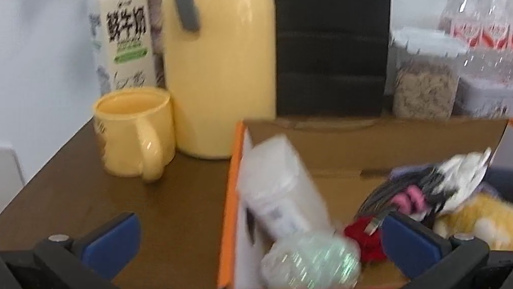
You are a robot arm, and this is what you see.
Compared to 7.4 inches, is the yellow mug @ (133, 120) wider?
no
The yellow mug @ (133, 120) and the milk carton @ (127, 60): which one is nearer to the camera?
the yellow mug
